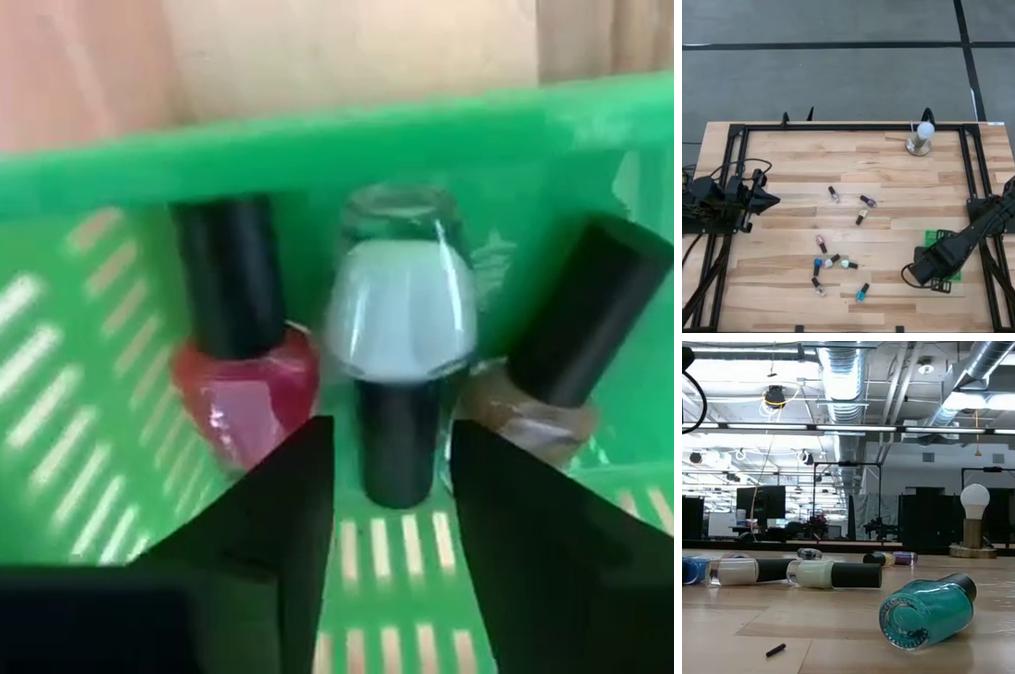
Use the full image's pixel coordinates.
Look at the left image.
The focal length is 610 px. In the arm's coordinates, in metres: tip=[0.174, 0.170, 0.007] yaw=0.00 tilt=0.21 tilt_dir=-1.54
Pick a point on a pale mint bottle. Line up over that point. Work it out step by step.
Pale mint bottle: pixel (399, 313)
Where the gripper would land: (394, 429)
Offset right in the image ≈ -0.001 m
Offset up in the image ≈ 0.027 m
Image right, in the arm's axes = (cos(yaw), sin(yaw)) = (cos(0.00), sin(0.00)) = (1.000, 0.000)
Image up, in the arm's axes = (-sin(yaw), cos(yaw)) = (0.000, 1.000)
Move = offset right * image right + offset up * image up = -0.001 * (1.000, 0.000) + 0.027 * (0.000, 1.000) = (-0.001, 0.027) m
New position = tip + move = (0.174, 0.170) + (-0.001, 0.027) = (0.173, 0.197) m
Length of the move = sqrt((-0.001)^2 + 0.027^2) = 0.027 m
Lined up to begin with (within 0.02 m)? 0.027 >= 0.02, so no
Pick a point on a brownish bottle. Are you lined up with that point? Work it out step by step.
Brownish bottle: pixel (541, 405)
Where the gripper would land: (394, 429)
Offset right in the image ≈ 0.027 m
Offset up in the image ≈ 0.004 m
Image right, in the arm's axes = (cos(yaw), sin(yaw)) = (cos(0.00), sin(0.00)) = (1.000, 0.000)
Image up, in the arm's axes = (-sin(yaw), cos(yaw)) = (0.000, 1.000)
Move = offset right * image right + offset up * image up = 0.027 * (1.000, 0.000) + 0.004 * (0.000, 1.000) = (0.027, 0.004) m
New position = tip + move = (0.174, 0.170) + (0.027, 0.004) = (0.201, 0.174) m
Length of the move = sqrt(0.027^2 + 0.004^2) = 0.027 m
Lined up (within 0.02 m)? 0.027 >= 0.02, so no
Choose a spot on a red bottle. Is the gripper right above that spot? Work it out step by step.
Red bottle: pixel (242, 382)
Where the gripper would land: (394, 429)
Offset right in the image ≈ -0.028 m
Offset up in the image ≈ 0.011 m
Image right, in the arm's axes = (cos(yaw), sin(yaw)) = (cos(0.00), sin(0.00)) = (1.000, 0.000)
Image up, in the arm's axes = (-sin(yaw), cos(yaw)) = (0.000, 1.000)
Move = offset right * image right + offset up * image up = -0.028 * (1.000, 0.000) + 0.011 * (0.000, 1.000) = (-0.028, 0.011) m
New position = tip + move = (0.174, 0.170) + (-0.028, 0.011) = (0.146, 0.181) m
Length of the move = sqrt((-0.028)^2 + 0.011^2) = 0.030 m
Lined up (within 0.02 m)? 0.030 >= 0.02, so no
